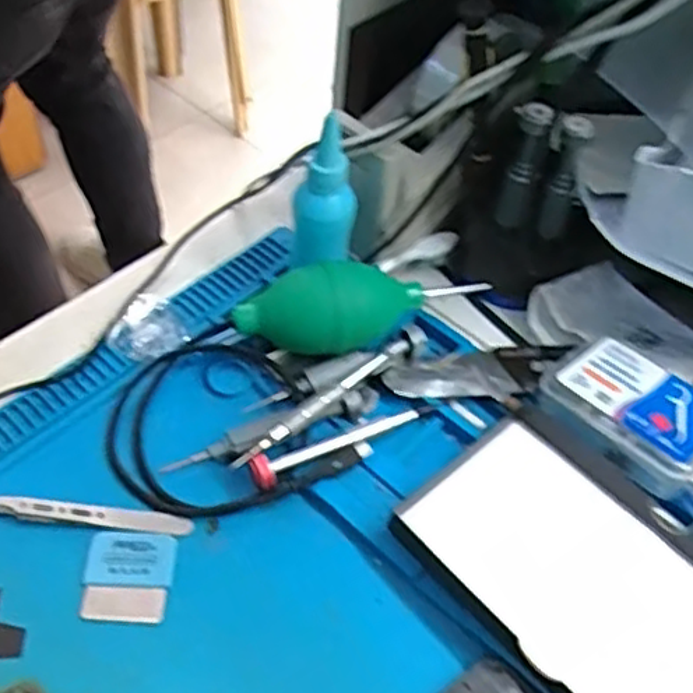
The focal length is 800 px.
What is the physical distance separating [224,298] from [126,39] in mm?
1089

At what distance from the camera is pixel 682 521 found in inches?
15.47

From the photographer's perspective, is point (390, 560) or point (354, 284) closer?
point (390, 560)

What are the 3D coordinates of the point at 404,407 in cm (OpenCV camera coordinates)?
(3.1, 3.2, 43.0)

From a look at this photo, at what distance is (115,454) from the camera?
403mm

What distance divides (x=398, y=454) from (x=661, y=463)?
126mm

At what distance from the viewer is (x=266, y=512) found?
39.2cm

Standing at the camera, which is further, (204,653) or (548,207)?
(548,207)

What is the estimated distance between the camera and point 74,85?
3.658 ft

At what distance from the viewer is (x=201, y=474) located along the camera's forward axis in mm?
398

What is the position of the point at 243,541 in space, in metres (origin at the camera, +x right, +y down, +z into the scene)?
(-0.049, 0.093, 0.384)

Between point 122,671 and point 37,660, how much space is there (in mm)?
37

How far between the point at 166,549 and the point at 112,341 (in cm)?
13.0

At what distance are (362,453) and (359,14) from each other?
276 mm

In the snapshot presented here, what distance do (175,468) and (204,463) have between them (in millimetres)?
15

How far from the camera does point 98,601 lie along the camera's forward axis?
0.359m

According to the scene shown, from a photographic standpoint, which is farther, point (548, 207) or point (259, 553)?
point (548, 207)

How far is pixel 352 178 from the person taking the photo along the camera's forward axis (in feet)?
1.485

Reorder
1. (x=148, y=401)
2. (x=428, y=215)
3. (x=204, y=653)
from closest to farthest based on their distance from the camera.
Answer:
(x=204, y=653) → (x=148, y=401) → (x=428, y=215)

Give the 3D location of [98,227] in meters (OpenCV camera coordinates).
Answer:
(-0.411, -0.198, 1.314)

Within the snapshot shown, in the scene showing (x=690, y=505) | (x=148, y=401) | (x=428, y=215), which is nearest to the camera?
(x=690, y=505)

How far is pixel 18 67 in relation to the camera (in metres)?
0.918

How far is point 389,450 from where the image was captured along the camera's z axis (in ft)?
1.361
